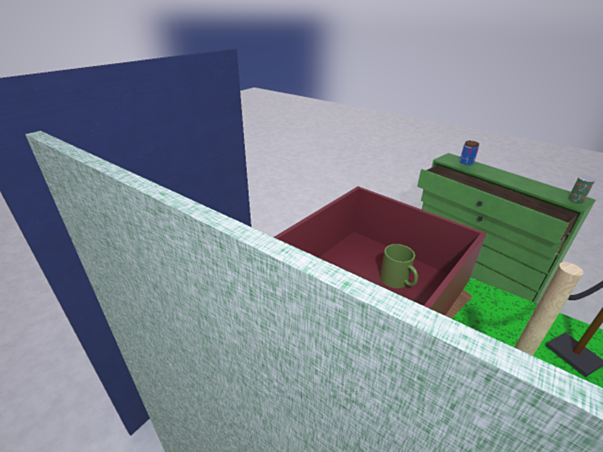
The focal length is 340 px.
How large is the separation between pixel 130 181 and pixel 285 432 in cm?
34.2

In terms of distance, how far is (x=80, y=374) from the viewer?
1.602 meters

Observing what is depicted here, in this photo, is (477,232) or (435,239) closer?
(477,232)

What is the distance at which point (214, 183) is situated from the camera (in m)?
1.286

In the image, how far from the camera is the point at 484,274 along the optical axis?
6.904 feet

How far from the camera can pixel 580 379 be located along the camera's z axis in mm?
185

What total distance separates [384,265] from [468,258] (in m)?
0.215

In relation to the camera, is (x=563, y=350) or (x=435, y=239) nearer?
(x=563, y=350)

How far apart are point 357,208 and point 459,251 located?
0.338m

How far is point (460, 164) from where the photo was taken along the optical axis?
2053mm

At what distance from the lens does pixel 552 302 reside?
0.516 metres

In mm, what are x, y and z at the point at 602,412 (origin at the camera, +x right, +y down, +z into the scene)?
(149, 93, 171)

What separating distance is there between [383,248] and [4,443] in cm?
164.9

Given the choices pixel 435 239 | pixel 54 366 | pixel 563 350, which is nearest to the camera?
pixel 563 350

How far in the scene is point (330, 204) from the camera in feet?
3.326

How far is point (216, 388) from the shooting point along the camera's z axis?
493 mm

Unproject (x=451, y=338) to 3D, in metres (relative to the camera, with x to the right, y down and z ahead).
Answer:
(0.090, 0.068, 0.207)

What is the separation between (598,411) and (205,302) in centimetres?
33.1

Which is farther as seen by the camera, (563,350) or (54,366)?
(54,366)

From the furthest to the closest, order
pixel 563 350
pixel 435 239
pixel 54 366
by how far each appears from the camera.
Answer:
pixel 54 366
pixel 435 239
pixel 563 350

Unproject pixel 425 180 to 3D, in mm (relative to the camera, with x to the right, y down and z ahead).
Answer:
(727, -268, 2023)

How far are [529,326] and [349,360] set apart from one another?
44.3 cm

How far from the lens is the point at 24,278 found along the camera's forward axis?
2139 millimetres
